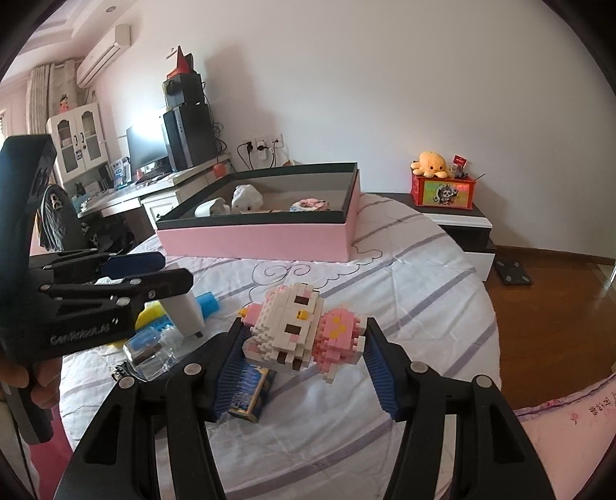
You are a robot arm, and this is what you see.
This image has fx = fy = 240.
Which is at less depth: the spot at (x=486, y=223) or the spot at (x=206, y=174)?
=> The spot at (x=486, y=223)
Tell me the distance from the viewpoint to the spot at (x=443, y=182). I need it in mm.
=> 960 mm
Let me know the depth of the spot at (x=148, y=180). I need it in mm.
=> 1286 mm
For this image, is the spot at (x=223, y=137) less than 900 mm away from the camera?
=> No
How far is the spot at (x=404, y=194) from me, looking through this camera, in mm?
=> 1224 mm
Depth reading at the spot at (x=284, y=235), in mm?
=> 256 mm
